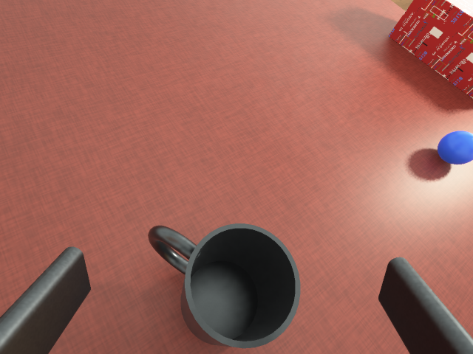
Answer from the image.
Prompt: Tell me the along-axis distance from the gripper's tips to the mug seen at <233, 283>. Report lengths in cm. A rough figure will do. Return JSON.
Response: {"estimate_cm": 11}

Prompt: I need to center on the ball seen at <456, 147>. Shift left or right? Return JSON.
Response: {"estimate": "right"}

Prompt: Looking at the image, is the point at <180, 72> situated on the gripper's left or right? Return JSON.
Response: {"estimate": "left"}

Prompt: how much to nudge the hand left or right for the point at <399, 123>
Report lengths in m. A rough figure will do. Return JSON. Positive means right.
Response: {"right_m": 0.22}

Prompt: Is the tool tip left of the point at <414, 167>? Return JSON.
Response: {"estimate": true}

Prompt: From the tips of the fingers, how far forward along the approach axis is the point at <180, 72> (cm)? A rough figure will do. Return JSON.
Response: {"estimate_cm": 30}

